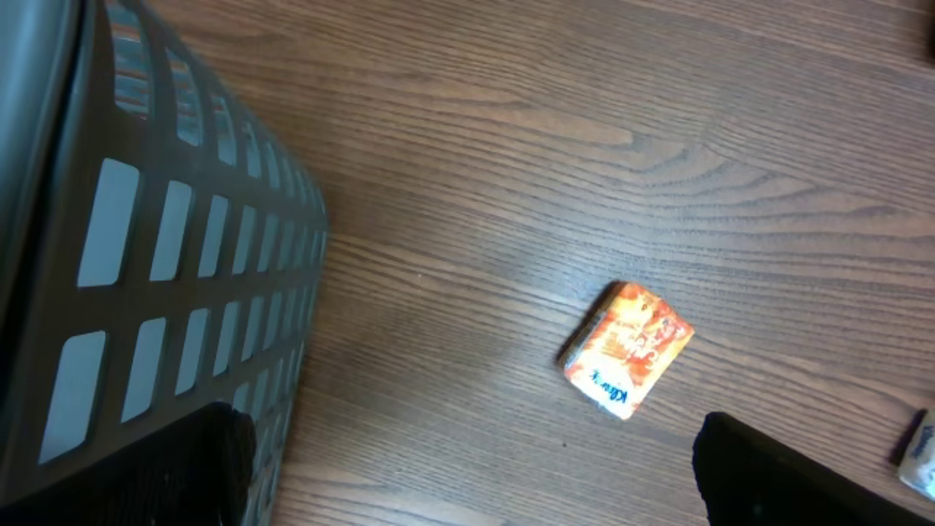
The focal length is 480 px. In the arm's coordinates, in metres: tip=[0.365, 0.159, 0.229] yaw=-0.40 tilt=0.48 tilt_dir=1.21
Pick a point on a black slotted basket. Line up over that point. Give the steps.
Black slotted basket: pixel (164, 253)
Going straight down, the gripper lands at: (474, 322)
Offset right in the image ≈ -0.078 m
Offset up in the image ≈ 0.035 m
Image right, in the arm's axes = (cos(yaw), sin(yaw)) = (cos(-0.40), sin(-0.40)) = (0.921, -0.389)
Image up, in the arm's axes = (-sin(yaw), cos(yaw)) = (0.389, 0.921)
Move = offset right · image right + offset up · image up = -0.078 · (0.921, -0.389) + 0.035 · (0.389, 0.921) = (-0.058, 0.063) m
New position = tip + move = (0.365, 0.159) + (-0.058, 0.063) = (0.307, 0.222) m
Distance to move = √((-0.058)² + 0.063²) = 0.086 m
Lined up before the move (within 0.02 m)? 0.086 ≥ 0.02, so no
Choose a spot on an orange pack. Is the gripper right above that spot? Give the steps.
Orange pack: pixel (634, 335)
Going straight down, the gripper lands at: (474, 322)
Offset right in the image ≈ 0.103 m
Offset up in the image ≈ -0.004 m
Image right, in the arm's axes = (cos(yaw), sin(yaw)) = (cos(-0.40), sin(-0.40)) = (0.921, -0.389)
Image up, in the arm's axes = (-sin(yaw), cos(yaw)) = (0.389, 0.921)
Move = offset right · image right + offset up · image up = 0.103 · (0.921, -0.389) + (-0.004) · (0.389, 0.921) = (0.093, -0.044) m
New position = tip + move = (0.365, 0.159) + (0.093, -0.044) = (0.458, 0.115) m
Distance to move = √(0.093² + (-0.044)²) = 0.103 m
Lined up (within 0.02 m)? 0.103 ≥ 0.02, so no
